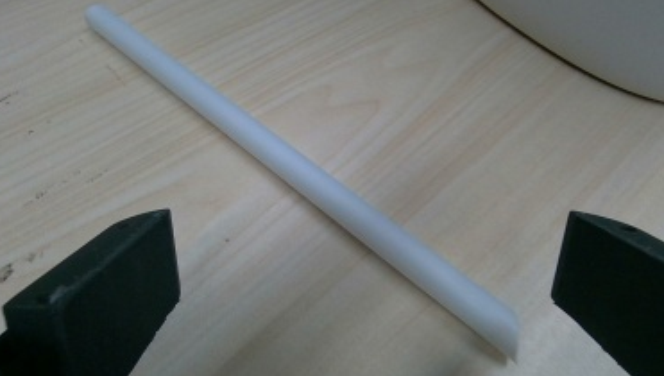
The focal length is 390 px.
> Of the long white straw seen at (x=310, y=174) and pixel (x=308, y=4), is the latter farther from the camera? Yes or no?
yes
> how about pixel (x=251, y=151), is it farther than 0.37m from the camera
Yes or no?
no
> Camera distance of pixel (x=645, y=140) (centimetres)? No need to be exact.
That's 16cm.
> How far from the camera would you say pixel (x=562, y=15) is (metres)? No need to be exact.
Maybe 0.18m.
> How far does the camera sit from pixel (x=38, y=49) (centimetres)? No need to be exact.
Approximately 18cm.
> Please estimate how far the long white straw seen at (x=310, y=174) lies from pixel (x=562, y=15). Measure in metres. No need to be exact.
Roughly 0.14m in a straight line.
